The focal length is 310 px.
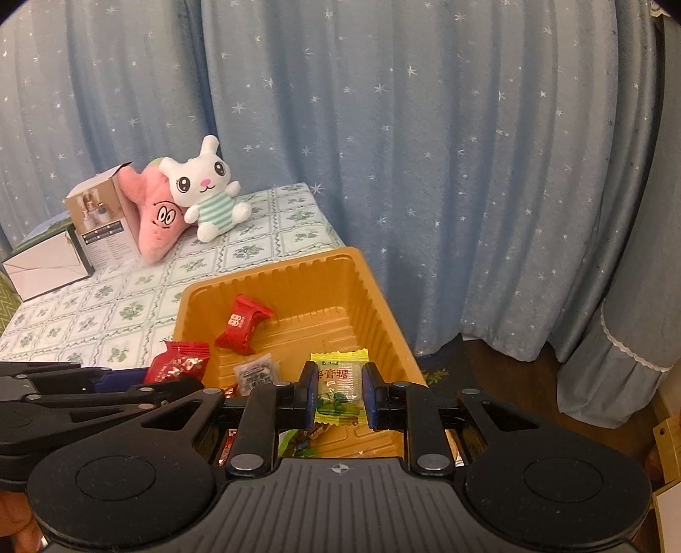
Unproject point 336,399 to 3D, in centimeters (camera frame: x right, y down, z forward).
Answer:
(-0.1, 4.4, 13.0)

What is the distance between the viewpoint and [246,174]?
710 millimetres

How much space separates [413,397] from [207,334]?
31.1 cm

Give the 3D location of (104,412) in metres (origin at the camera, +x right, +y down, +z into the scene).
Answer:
(-0.093, 0.047, 0.095)

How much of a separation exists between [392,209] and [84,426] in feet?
2.774

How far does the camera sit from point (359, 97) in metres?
0.649

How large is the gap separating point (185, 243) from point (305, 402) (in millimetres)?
575

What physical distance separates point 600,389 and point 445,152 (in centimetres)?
93.3

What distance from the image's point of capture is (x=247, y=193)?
737mm

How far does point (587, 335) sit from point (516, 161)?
26.15 inches

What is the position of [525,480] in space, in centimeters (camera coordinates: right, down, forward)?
(3.6, 3.6, 4.6)

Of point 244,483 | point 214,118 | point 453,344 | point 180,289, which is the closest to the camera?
point 244,483

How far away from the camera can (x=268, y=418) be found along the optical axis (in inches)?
2.98

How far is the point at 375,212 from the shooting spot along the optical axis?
857 mm

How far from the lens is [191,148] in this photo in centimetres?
64.4

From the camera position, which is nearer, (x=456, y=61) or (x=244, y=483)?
(x=244, y=483)

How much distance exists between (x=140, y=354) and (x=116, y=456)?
15.12 inches

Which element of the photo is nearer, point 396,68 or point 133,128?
point 396,68

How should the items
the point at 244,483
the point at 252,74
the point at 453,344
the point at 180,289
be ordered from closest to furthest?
the point at 244,483
the point at 180,289
the point at 252,74
the point at 453,344

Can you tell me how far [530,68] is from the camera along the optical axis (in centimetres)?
54.2

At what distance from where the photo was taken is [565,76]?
0.517 m

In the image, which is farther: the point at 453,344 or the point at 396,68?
the point at 453,344

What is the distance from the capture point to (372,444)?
0.837 ft
